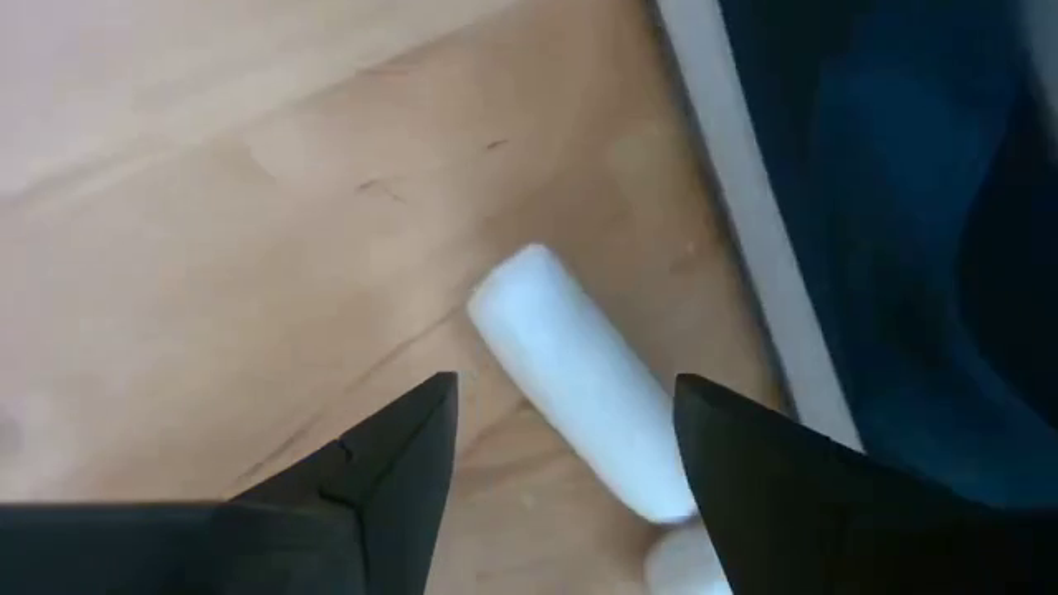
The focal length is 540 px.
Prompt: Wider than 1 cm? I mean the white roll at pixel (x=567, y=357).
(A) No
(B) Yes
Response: B

